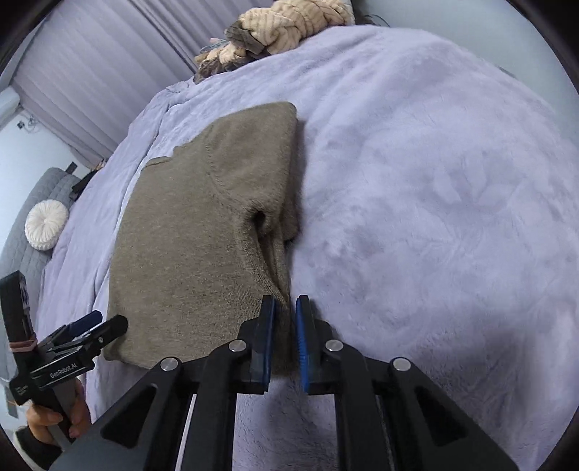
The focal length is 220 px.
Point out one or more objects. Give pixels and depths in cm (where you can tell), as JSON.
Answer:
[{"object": "bed", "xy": [410, 145], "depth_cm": 12.0}, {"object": "white round cushion", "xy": [46, 224]}]

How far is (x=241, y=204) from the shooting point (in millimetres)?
132

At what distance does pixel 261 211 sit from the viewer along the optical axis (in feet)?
0.406

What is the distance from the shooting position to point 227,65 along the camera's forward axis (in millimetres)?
477

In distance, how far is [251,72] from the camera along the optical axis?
0.992 feet

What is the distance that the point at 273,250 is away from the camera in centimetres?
12.6

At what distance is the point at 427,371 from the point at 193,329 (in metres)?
0.133

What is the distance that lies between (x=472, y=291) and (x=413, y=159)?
0.288 feet

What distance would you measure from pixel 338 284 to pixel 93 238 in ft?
1.891

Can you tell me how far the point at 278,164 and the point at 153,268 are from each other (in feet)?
0.412

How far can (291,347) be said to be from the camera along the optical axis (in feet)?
0.332

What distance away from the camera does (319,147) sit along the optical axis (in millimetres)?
164

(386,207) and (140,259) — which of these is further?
(140,259)

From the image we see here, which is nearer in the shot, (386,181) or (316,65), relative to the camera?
(386,181)

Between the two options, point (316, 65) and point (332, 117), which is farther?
point (316, 65)

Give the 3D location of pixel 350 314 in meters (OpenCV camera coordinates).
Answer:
(0.032, 0.032, 0.099)

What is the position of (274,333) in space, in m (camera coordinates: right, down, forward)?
(-0.004, 0.040, 0.098)

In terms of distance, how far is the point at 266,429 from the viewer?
8.4 cm
